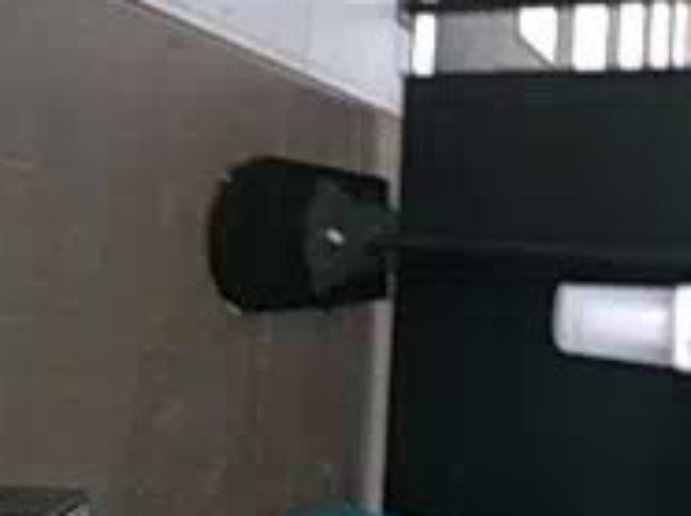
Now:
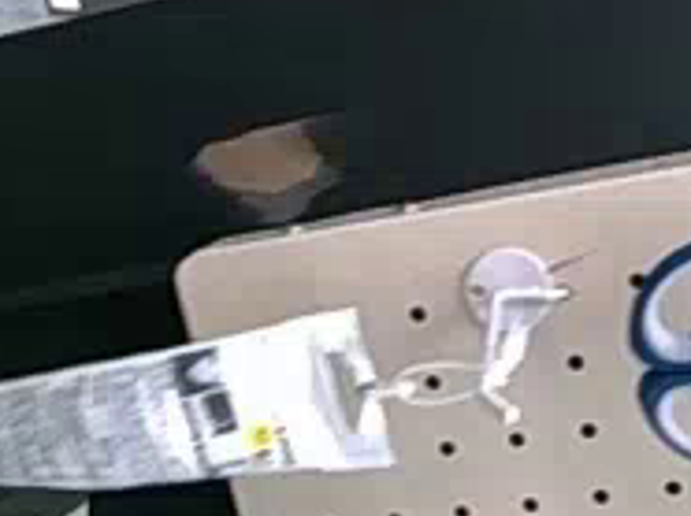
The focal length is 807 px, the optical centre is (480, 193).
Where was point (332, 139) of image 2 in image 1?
out of view
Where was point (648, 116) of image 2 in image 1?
out of view
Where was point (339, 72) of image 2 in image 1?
out of view
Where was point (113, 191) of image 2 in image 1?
out of view
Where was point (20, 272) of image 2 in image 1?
[648, 247]
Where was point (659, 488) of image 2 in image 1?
out of view
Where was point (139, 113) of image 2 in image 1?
out of view
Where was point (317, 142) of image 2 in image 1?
out of view
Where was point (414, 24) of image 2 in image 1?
out of view
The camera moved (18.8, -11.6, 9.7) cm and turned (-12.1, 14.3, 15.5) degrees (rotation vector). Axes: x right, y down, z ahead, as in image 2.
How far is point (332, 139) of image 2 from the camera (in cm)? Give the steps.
In image 1: out of view, so can't triangulate
Depth ≈ 34.4 cm
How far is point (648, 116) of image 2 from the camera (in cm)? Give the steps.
In image 1: out of view, so can't triangulate
Depth ≈ 32.6 cm
